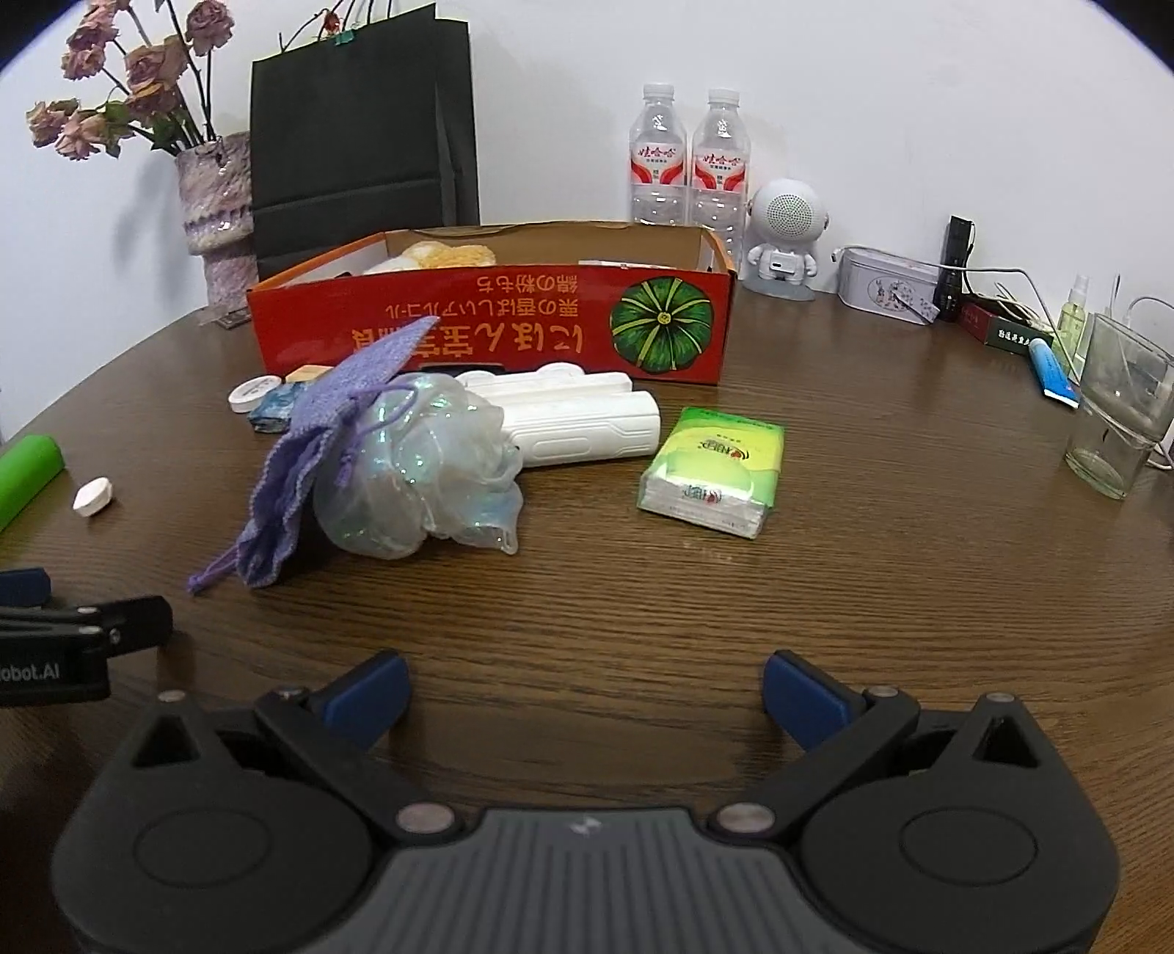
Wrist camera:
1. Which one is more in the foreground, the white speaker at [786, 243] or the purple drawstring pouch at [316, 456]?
It looks like the purple drawstring pouch is nearer.
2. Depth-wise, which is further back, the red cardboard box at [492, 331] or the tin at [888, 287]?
The more distant is the tin.
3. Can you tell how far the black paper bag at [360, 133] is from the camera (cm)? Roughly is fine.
Estimated at 41 cm.
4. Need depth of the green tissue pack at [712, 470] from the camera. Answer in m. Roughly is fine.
Depth: 0.21 m.
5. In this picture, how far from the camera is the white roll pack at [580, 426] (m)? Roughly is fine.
It's about 0.23 m away.
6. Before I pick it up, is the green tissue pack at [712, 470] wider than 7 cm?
No
